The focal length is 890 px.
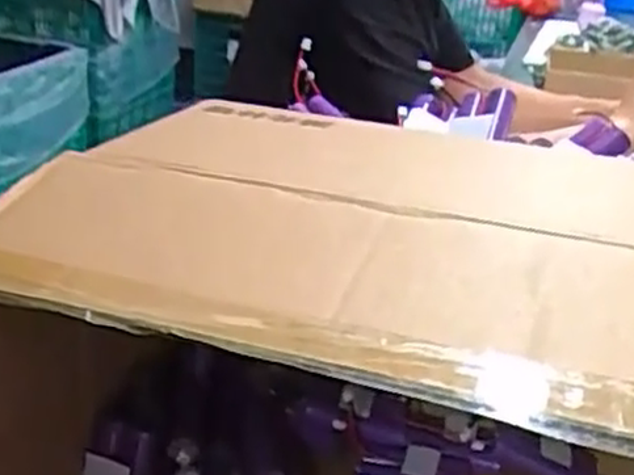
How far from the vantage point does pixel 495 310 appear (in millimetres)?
323

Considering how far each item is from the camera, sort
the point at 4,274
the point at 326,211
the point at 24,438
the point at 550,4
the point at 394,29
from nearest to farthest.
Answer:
the point at 4,274 < the point at 326,211 < the point at 24,438 < the point at 394,29 < the point at 550,4

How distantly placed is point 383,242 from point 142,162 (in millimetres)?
138

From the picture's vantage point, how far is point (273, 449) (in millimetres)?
544

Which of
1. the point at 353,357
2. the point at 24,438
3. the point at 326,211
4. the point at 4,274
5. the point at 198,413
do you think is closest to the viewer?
the point at 353,357

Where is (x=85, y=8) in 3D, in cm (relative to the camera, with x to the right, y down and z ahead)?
(-68.6, -68.0, 264.8)

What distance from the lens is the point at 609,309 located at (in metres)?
0.322

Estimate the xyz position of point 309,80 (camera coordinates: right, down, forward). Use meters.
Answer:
(-0.006, -0.129, 0.729)

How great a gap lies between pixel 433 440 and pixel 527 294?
0.247 meters

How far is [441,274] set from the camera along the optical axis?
340 mm

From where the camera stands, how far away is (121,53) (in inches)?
112.48

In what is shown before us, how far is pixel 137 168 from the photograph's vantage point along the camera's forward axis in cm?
41.9

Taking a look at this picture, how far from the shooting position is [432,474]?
0.534 metres

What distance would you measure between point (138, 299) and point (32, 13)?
260.3 centimetres

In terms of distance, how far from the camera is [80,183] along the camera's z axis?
0.408 metres

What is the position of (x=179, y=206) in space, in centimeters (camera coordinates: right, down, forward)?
(-5.9, -1.3, 38.3)

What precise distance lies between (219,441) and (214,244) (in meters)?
0.227

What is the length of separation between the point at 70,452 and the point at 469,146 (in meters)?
0.277

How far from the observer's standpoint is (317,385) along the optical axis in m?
0.545

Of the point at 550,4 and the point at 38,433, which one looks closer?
the point at 38,433

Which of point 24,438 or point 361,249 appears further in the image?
point 24,438

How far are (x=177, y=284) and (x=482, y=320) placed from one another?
11.3 cm

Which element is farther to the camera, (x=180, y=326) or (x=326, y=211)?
(x=326, y=211)
